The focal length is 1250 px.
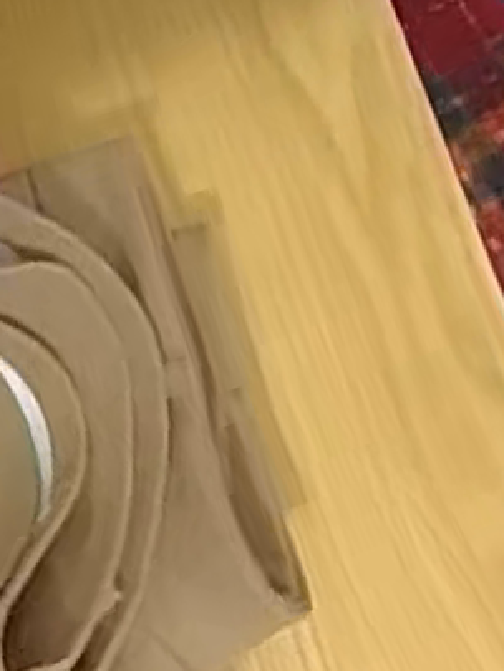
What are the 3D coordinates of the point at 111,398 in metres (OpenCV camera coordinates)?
(-0.044, 0.020, 0.396)

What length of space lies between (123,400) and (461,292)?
162 mm

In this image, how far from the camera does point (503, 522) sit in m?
0.491

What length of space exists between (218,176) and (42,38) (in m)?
0.092

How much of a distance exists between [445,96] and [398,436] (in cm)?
34.0

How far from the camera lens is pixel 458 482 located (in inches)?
19.30

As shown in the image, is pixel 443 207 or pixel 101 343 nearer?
pixel 101 343

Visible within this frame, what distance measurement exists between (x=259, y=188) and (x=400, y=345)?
0.082 m

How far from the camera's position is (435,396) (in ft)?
1.616

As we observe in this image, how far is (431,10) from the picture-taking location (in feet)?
2.494

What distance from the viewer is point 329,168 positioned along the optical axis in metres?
0.496

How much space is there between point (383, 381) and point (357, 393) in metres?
0.011

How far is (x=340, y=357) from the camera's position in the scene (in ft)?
1.622

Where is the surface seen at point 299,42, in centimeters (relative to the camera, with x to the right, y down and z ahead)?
(1.9, -11.7, 49.6)

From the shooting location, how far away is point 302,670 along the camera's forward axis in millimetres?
487

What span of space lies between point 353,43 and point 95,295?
0.170 meters

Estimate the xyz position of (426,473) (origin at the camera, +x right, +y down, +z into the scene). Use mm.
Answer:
(66, 51, 491)

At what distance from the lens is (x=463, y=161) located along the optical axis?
77.3 centimetres

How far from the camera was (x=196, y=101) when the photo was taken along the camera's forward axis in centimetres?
49.9

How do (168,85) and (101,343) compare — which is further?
(168,85)
